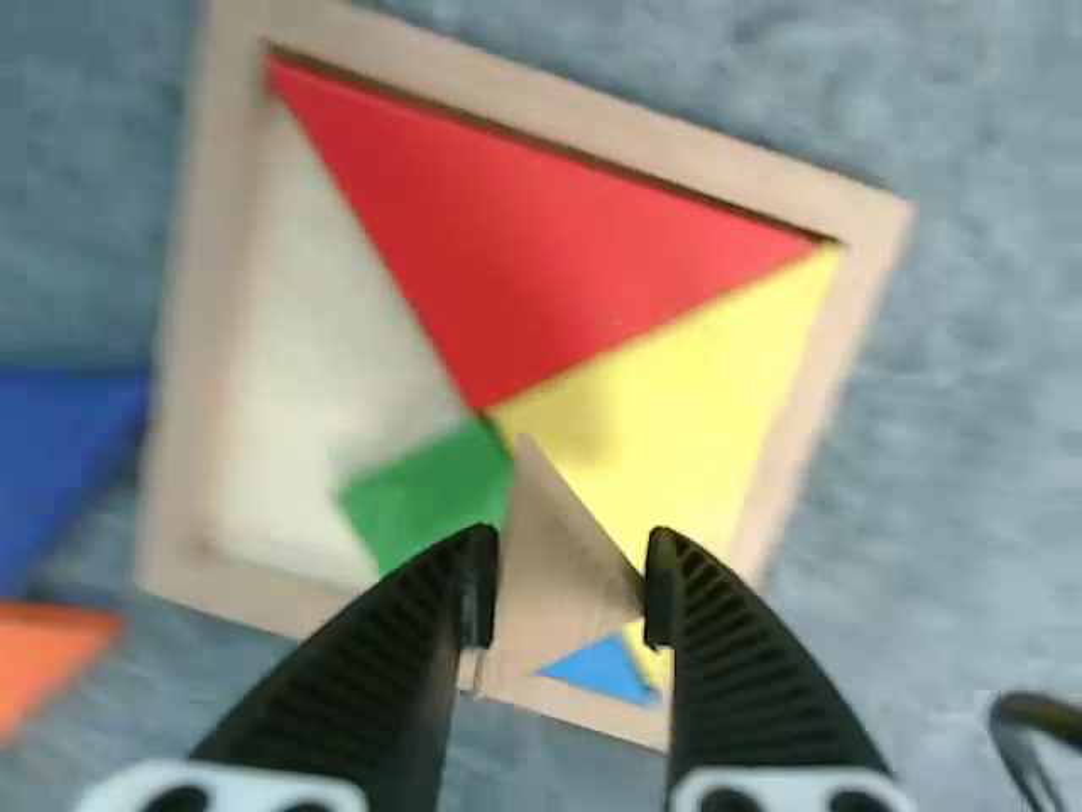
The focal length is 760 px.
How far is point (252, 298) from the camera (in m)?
0.146
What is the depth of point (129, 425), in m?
0.150
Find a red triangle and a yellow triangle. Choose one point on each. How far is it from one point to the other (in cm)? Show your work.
Red triangle: at (531, 257), depth ≈ 13.5 cm
Yellow triangle: at (655, 427), depth ≈ 14.3 cm
Offset across the image ≈ 3.8 cm
Depth offset = 14.3 - 13.5 = 0.8 cm
Straight-line distance = √(offset across the image² + depth offset²) = √(3.8² + 0.8²) = 3.9 cm
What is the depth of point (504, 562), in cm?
11.4
